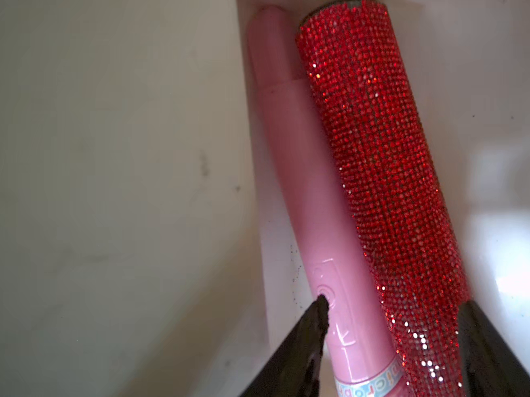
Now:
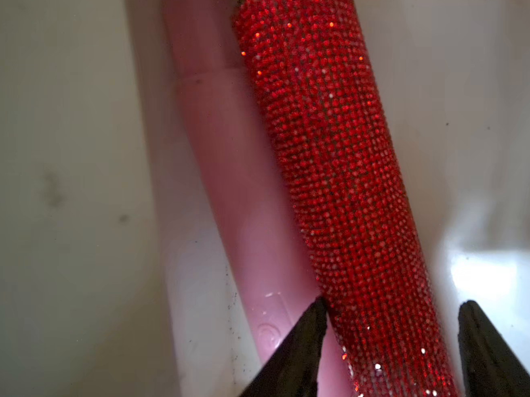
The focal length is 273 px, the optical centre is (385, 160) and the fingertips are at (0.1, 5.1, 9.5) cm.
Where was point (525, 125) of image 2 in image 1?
out of view
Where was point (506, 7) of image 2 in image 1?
[525, 7]
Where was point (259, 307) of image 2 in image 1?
[317, 271]
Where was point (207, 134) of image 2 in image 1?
[276, 134]
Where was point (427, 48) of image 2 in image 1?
[453, 50]
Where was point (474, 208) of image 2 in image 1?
[500, 189]
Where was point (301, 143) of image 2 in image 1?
[346, 134]
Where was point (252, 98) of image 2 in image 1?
[311, 102]
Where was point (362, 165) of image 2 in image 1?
[396, 149]
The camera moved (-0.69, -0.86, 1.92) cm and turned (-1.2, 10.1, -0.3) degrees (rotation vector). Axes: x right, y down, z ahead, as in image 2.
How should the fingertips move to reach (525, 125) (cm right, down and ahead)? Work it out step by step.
In image 1: out of view, so can't triangulate
Estimated depth ≈ 10.5 cm
Right of the camera = (x − centre x) × depth / focal length = (525 − 385) × 10.5 / 273 = 5.4 cm
Down from the camera = (y − centre y) × depth / focal length = (125 − 160) × 10.5 / 273 = -1.3 cm
Offset = (right, down, depth) − fingertips = (5.4, -1.3, 10.5) − (0.1, 5.1, 9.5) = (5.3, -6.4, 1.0) cm
Between the fingers? no
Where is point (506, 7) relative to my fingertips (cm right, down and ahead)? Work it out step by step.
In image 1: (525, 7)
Lens distortion: small
Corrected for the turn = (525, 7) rotated by (1.2, -10.1, 0.3) degrees = (471, 11)
Shift in x = 471 − 506 = -35 px
Pixels from centre = 471 − 385 = 86 px
Depth = (focal length × move right − pixels from centre × move ahead) / shift = (273 × (-0.69) − 86 × 1.92) / (-35) = (-188.37 − 165.12) / (-35) = -353.49 / (-35) = 10.1 cm
Right of the camera ≈ 4.5 cm
Down from the camera ≈ -5.3 cm
Offset = (right, down, depth) − fingertips = (4.5, -5.3, 10.1) − (0.1, 5.1, 9.5) = (4.4, -10.4, 0.6) cm
Between the fingers? no
